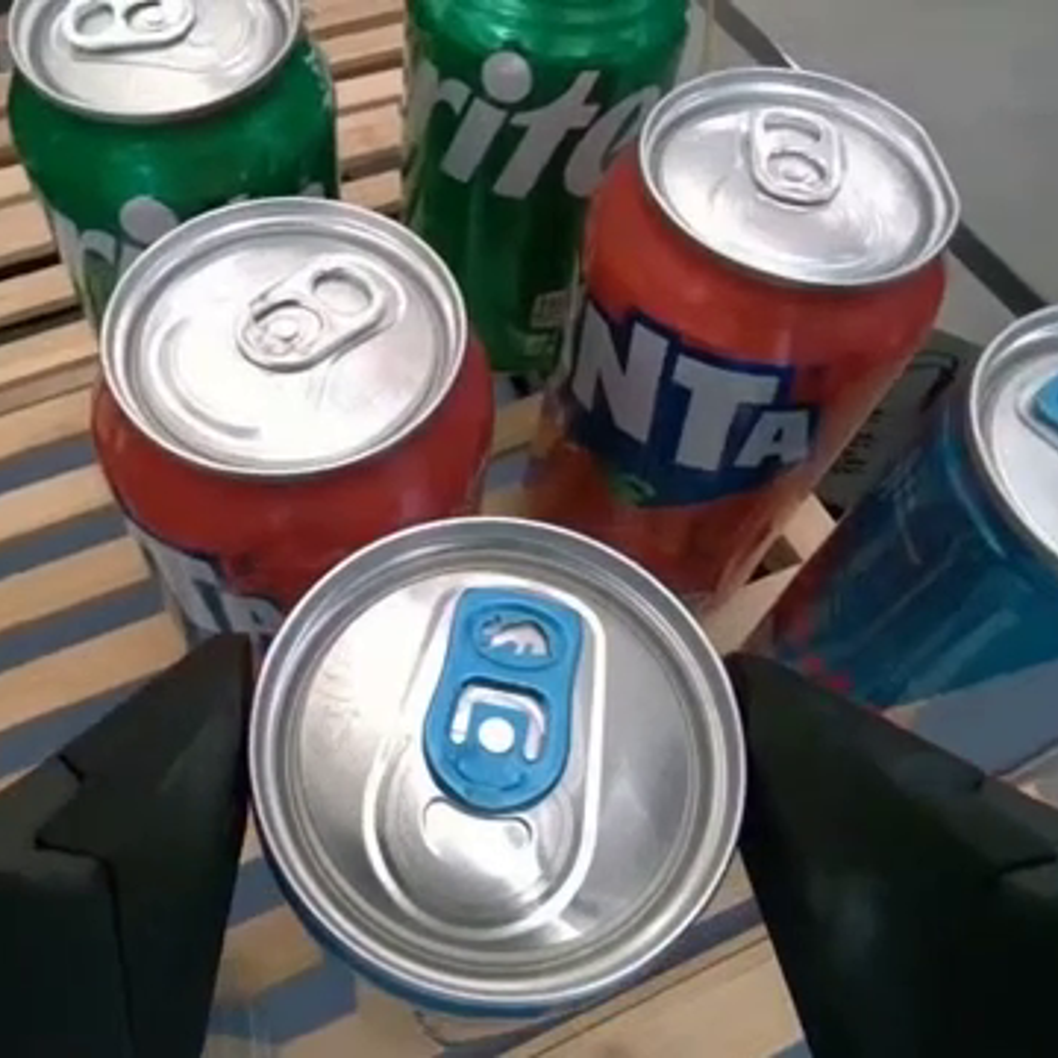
**If the arm carries something sideways from the silver-blue can located at column 498, row 747 to the green can located at column 171, row 113, which direction does it move across the picture, right or left?**
left

**If the silver-blue can located at column 498, row 747 were nudged slightly rightward in the image, would it get farther sideways from the green can located at column 171, row 113?**
yes

**A gripper starting at the camera moves straight at a fixed speed. Which of the silver-blue can located at column 498, row 747 or the green can located at column 171, row 113 takes less time to reach?**
the silver-blue can

**If you convert top-origin pixel y to y-up coordinates using y' = height - y, which has the larger y', the silver-blue can located at column 498, row 747 or the green can located at column 171, row 113?**
the green can

